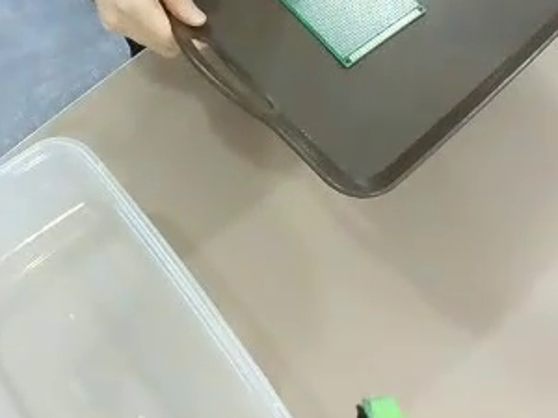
Please report how much more distance separates the camera from the spot at 512,366 than from the tray at pixel 475,34. -> 0.093 m
Which lies at a shorter distance from the camera: the spot at 203,56 or the spot at 441,184? -> the spot at 203,56
Tell me the distance between the spot at 441,184 and the tray at pixel 475,34. -> 0.171 m
Say the depth of the spot at 503,346. -> 0.571 m
Compute the depth of the spot at 36,166 in camera coordinates. -> 0.517 m
In this picture, how far from the camera is the spot at 166,342? -> 0.565 m
How far is the spot at 255,158 from where the picture was taken? -> 0.612 m
